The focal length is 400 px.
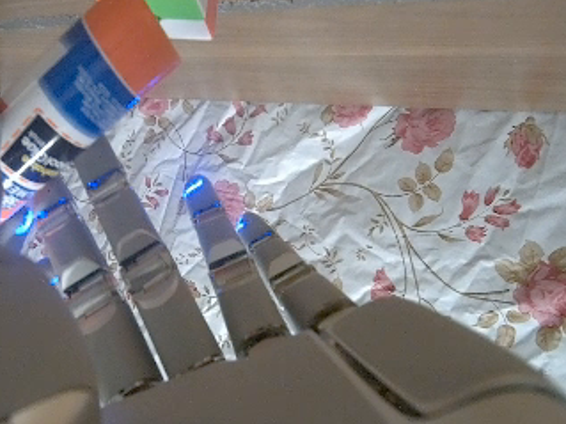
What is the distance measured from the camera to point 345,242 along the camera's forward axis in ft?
1.730

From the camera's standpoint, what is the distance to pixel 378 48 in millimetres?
358

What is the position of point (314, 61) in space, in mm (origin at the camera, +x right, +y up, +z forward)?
(24, 124, 396)

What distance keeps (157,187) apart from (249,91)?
8.07 inches

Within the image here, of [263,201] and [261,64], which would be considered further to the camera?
[263,201]

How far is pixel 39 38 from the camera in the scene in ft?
1.235

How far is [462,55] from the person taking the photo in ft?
1.186

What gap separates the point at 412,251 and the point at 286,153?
0.624 ft

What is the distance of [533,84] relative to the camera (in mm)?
417

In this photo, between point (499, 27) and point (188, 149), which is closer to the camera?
point (499, 27)

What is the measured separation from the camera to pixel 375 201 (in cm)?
52.3

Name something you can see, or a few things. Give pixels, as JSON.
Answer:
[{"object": "orange cap", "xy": [133, 41]}]

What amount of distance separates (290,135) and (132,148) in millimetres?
254

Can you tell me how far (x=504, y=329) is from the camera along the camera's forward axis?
475 mm

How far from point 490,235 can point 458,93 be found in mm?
144

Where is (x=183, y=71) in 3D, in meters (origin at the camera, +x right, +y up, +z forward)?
(-0.115, 0.145, 0.456)

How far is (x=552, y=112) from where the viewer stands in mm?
493

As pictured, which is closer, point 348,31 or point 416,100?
point 348,31
